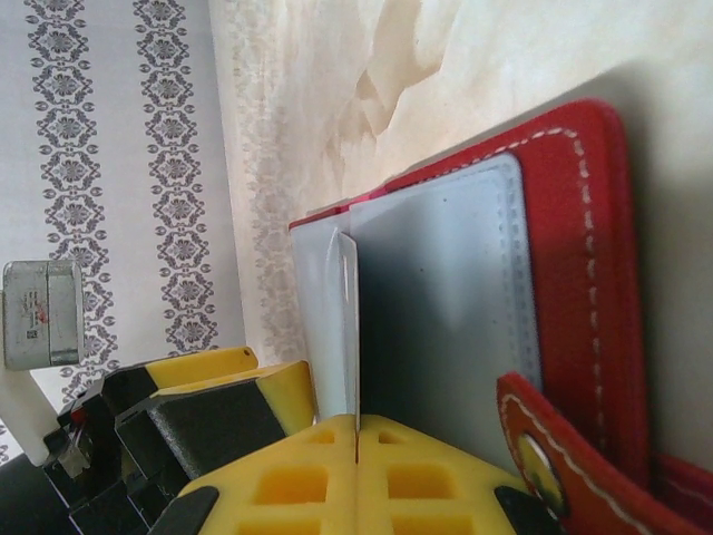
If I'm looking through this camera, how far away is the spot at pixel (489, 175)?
6.6 cm

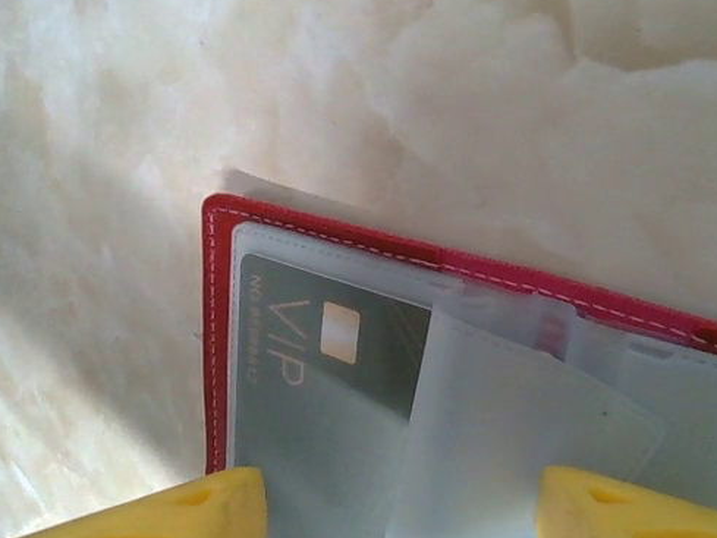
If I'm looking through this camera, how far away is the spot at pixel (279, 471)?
13.0 cm

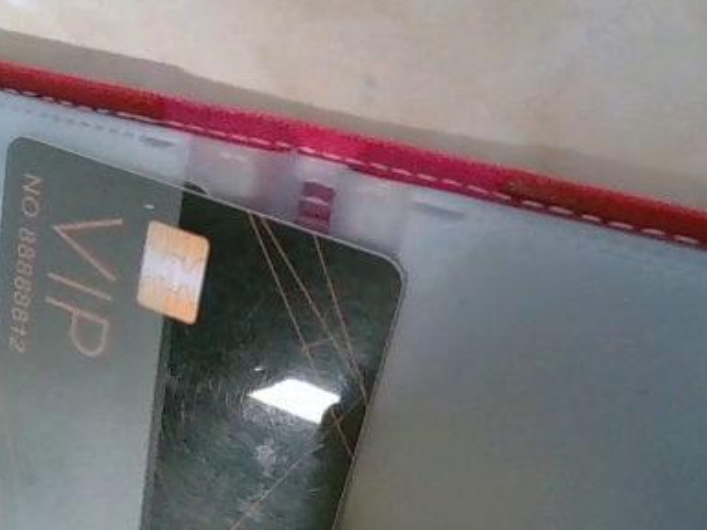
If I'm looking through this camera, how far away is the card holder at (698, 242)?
7.3 cm

